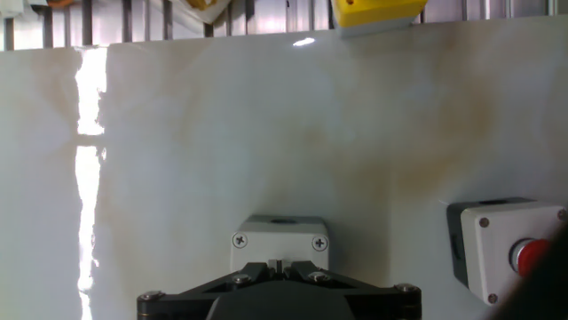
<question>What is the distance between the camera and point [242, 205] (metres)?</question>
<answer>0.384 metres.</answer>
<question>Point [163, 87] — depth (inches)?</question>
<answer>15.3 inches.</answer>
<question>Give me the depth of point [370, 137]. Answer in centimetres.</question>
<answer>37.8 centimetres.</answer>
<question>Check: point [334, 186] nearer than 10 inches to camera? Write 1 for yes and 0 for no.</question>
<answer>0</answer>
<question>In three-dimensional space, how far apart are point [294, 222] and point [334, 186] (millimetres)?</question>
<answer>57 millimetres.</answer>
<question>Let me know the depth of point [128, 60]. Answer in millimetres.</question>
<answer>391 millimetres.</answer>
